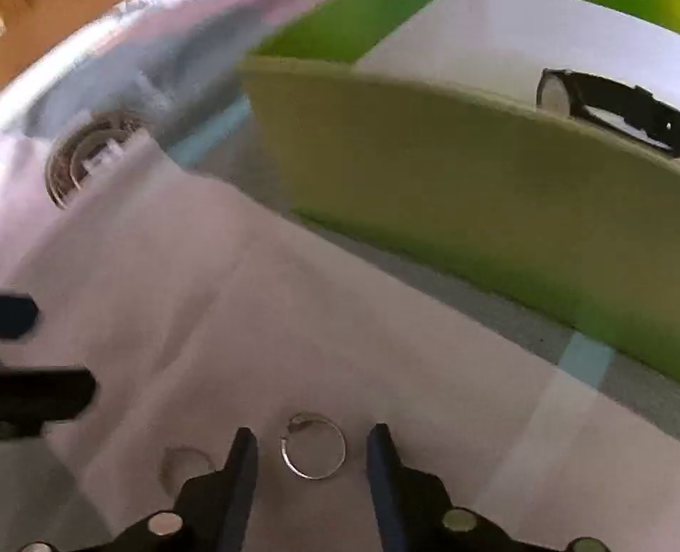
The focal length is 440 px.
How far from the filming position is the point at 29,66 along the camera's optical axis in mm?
370

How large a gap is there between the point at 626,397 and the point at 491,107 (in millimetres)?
93

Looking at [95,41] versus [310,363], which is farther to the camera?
[95,41]

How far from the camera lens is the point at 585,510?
0.095 meters

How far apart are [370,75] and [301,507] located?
4.54 inches

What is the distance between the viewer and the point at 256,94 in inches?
5.01

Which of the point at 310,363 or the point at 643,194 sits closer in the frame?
the point at 643,194

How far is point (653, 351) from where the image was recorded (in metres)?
0.108

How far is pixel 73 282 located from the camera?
0.180 meters

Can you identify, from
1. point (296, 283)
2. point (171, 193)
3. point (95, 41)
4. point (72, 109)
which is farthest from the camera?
point (95, 41)

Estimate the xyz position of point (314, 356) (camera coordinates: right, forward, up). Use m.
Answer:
(-0.008, 0.138, -0.025)

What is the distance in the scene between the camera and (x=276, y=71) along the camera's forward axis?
0.372 feet

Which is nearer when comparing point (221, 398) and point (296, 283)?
point (221, 398)

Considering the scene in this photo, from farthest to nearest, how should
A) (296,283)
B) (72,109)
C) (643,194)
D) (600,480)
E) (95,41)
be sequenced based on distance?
(95,41) → (72,109) → (296,283) → (600,480) → (643,194)

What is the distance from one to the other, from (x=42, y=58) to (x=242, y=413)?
501 millimetres

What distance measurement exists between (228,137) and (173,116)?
3.6 cm

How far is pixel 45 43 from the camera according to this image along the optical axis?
1.230ft

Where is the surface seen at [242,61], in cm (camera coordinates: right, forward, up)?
(-2.8, 12.0, 6.5)

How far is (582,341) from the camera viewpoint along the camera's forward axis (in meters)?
0.124

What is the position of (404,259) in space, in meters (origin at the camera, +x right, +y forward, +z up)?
(0.023, 0.154, 0.006)

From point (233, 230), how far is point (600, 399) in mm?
149

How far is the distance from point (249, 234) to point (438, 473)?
115 millimetres

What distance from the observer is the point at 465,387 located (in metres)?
0.123
